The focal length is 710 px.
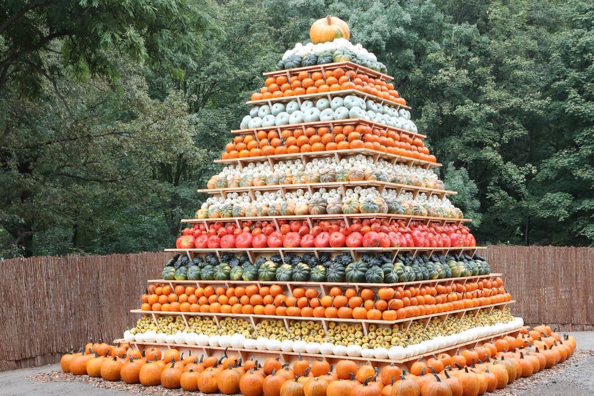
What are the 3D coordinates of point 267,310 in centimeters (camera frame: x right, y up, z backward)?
(-43, -162, -1019)

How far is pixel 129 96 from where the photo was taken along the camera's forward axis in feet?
61.6

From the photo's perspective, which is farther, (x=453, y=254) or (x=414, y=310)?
(x=453, y=254)

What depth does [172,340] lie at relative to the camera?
10859mm

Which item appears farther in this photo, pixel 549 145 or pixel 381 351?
pixel 549 145

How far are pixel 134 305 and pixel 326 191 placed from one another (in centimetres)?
577

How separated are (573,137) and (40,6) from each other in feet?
62.2

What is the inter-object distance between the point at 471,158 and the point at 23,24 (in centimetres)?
1630

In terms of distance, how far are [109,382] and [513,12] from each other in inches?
936

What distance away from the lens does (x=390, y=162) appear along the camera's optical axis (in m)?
11.6

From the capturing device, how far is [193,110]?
87.3 feet

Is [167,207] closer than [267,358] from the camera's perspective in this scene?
No

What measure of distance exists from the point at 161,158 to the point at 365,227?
11.1m

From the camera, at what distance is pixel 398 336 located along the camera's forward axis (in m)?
9.27

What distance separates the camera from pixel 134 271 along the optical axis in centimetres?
1466

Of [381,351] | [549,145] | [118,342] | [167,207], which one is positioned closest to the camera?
[381,351]

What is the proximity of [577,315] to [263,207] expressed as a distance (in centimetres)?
926

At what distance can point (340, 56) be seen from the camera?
11656 millimetres

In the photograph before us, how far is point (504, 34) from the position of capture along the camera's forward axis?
89.6 ft

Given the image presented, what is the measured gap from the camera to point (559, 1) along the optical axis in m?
29.5

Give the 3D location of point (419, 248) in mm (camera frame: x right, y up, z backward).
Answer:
(1795, -746, -10391)

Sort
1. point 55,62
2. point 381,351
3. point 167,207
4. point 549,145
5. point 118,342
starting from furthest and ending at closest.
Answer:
1. point 549,145
2. point 167,207
3. point 55,62
4. point 118,342
5. point 381,351

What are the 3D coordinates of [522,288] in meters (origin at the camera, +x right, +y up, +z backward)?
(5.33, -2.14, -16.77)
